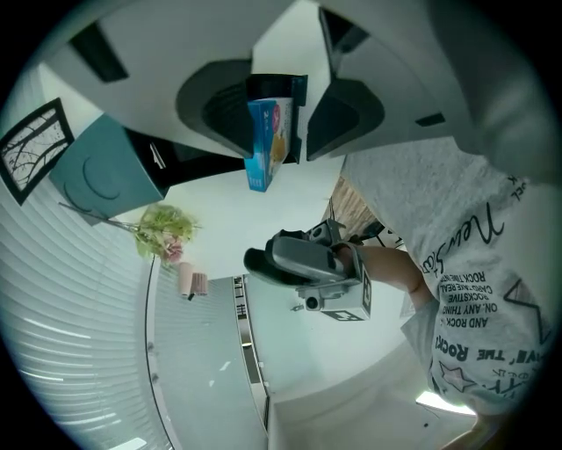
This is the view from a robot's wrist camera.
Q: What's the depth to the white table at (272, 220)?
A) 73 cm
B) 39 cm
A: B) 39 cm
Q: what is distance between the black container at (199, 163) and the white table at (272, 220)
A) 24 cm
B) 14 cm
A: A) 24 cm
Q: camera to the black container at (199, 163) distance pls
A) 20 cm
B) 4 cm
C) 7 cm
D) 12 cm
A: A) 20 cm
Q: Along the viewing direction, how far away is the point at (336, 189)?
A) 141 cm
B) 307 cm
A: A) 141 cm
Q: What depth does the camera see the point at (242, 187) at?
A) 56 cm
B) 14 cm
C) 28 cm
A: C) 28 cm
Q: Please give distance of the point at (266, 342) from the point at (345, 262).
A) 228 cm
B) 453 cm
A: A) 228 cm
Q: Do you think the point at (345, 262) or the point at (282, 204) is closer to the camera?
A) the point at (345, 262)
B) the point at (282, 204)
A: A) the point at (345, 262)
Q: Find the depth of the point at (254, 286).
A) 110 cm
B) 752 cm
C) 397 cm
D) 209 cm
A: D) 209 cm
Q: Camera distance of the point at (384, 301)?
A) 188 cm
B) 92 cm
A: A) 188 cm
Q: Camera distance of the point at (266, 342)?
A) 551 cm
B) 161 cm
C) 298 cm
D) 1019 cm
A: B) 161 cm
